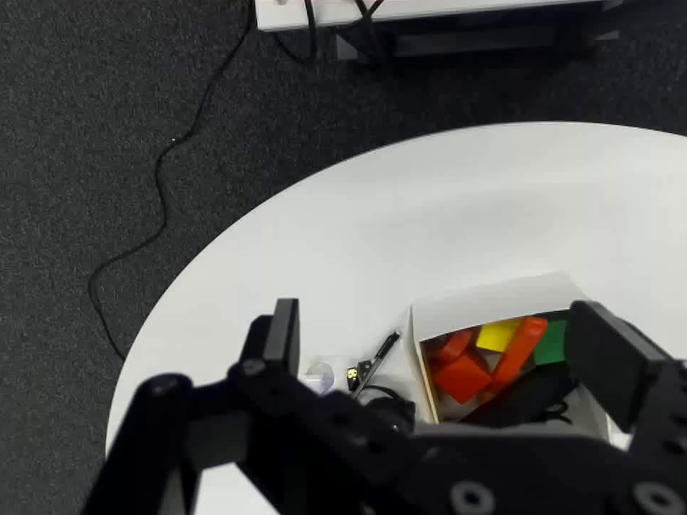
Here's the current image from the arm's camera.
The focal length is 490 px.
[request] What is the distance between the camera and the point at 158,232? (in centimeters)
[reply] 142.4cm.
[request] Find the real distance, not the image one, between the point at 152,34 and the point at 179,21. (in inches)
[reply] 3.2in.
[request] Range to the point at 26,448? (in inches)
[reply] 69.7in.
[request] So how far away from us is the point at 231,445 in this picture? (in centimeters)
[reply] 11.1cm.
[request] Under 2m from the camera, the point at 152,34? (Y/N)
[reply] Y.
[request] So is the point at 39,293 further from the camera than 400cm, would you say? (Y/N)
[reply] N.
